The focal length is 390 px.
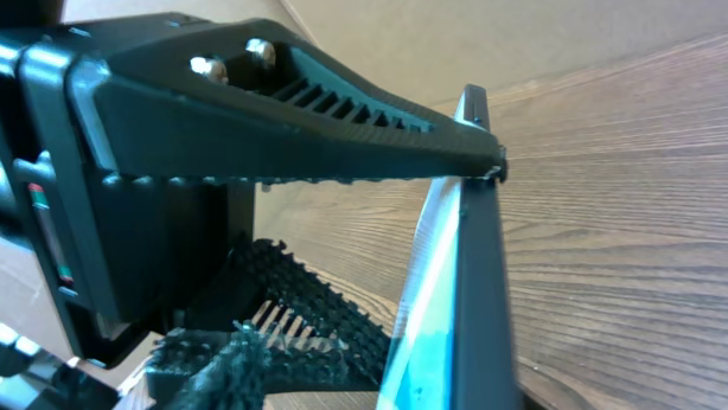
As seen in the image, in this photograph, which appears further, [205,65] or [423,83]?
[423,83]

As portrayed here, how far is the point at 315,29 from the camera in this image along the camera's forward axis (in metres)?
0.77

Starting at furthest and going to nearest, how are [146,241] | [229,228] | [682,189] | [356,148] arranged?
1. [682,189]
2. [229,228]
3. [146,241]
4. [356,148]

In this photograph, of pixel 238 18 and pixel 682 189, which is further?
pixel 238 18

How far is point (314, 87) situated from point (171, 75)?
1.51 inches

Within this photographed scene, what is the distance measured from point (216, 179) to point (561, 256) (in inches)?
12.16

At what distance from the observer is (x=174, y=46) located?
0.07 metres

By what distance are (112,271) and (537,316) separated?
0.29 metres

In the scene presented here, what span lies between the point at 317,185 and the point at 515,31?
1.573 ft

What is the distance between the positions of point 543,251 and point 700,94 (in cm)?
19.2

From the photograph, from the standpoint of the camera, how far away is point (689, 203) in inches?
10.82

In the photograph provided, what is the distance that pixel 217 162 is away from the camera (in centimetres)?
6.8

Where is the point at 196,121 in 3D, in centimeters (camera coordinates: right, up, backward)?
(-2.8, 1.4, -6.4)

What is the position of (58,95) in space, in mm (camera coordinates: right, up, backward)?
(-50, 18, -61)

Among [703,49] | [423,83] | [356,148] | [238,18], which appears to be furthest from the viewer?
[238,18]

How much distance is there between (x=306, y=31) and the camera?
0.79 meters

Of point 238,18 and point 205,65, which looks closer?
point 205,65

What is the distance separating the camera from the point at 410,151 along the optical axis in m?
0.07

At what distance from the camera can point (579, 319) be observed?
0.886 feet

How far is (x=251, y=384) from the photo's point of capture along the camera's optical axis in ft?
0.26

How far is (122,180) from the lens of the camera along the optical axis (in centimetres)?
7.8

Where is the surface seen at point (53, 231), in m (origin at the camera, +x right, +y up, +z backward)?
(-0.067, -0.006, -0.080)

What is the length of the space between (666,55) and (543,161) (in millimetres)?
161
